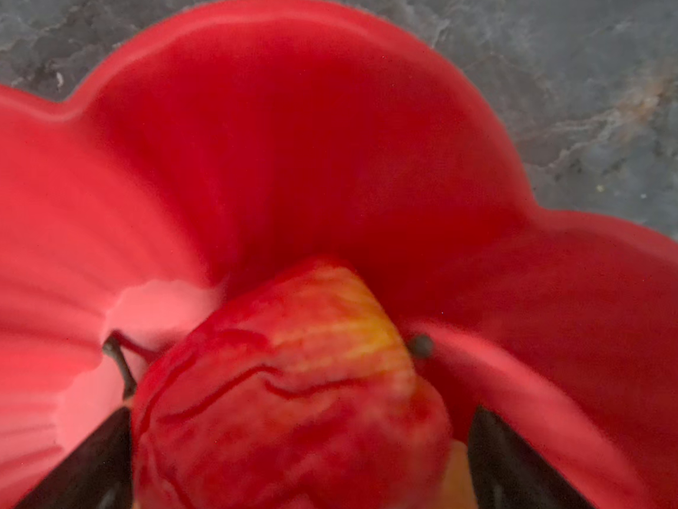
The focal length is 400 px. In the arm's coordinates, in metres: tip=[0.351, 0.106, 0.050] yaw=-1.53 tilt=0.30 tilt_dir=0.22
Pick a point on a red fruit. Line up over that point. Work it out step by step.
Red fruit: at (285, 398)
Going straight down, the gripper lands at: (302, 427)
Gap right in the image ≈ -0.001 m
Gap up in the image ≈ 0.022 m
Image right, in the arm's axes = (cos(yaw), sin(yaw)) = (cos(-1.53), sin(-1.53)) = (0.041, -0.999)
Image up, in the arm's axes = (-sin(yaw), cos(yaw)) = (0.999, 0.041)
Move = gap right × image right + gap up × image up = -0.001 × (0.041, -0.999) + 0.022 × (0.999, 0.041) = (0.022, 0.002) m
Goal = tip + move = (0.351, 0.106) + (0.022, 0.002) = (0.373, 0.108) m
Distance to move = √(0.022² + 0.002²) = 0.022 m
Already lined up (within 0.02 m)? 0.022 ≥ 0.02, so no
